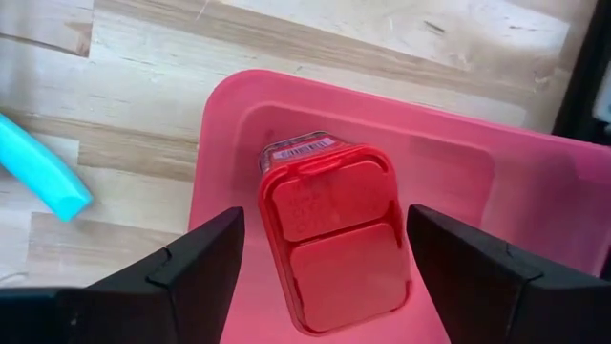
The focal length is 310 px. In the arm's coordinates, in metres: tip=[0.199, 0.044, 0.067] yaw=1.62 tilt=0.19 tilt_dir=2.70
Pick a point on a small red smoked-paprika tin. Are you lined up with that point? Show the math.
Small red smoked-paprika tin: at (329, 208)
Going straight down, the gripper lands at: (333, 223)
Error right in the picture ≈ -0.002 m
Error up in the picture ≈ 0.007 m
Picture right, in the arm's axes = (cos(yaw), sin(yaw)) = (cos(1.62), sin(1.62)) = (-0.049, 0.999)
Picture up, in the arm's axes = (-sin(yaw), cos(yaw)) = (-0.999, -0.049)
Move = error right * picture right + error up * picture up = -0.002 * (-0.049, 0.999) + 0.007 * (-0.999, -0.049) = (-0.007, -0.002) m
Target = tip + move = (0.199, 0.044) + (-0.007, -0.002) = (0.192, 0.042) m
Length of the move = sqrt((-0.007)^2 + (-0.002)^2) = 0.007 m
Lined up (within 0.02 m)? 0.007 < 0.02, so yes
